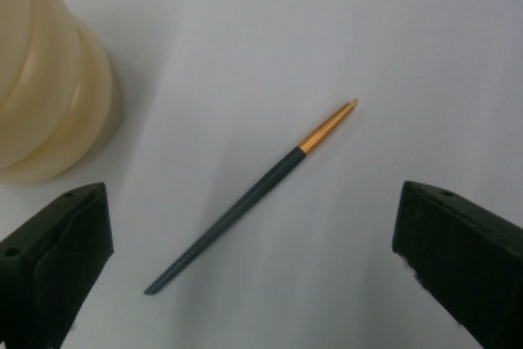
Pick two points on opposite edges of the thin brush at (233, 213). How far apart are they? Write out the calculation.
True size: about 15.0 cm
Edges: (148, 294), (355, 101)
Apparent size = sqrt((355 - 148)^2 + (294 - 101)^2) = 283 px
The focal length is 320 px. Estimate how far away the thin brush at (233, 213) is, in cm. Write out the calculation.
Distance from the camera = focal length * true size / apparent size = 320 * 15.0 / 283 = 17.0 cm
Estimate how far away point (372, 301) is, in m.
0.155
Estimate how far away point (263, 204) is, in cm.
16.7
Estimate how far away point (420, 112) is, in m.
0.164
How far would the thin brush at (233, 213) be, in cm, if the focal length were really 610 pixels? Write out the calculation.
Distance from the camera = focal length * true size / apparent size = 610 * 15.0 / 283 = 32.3 cm
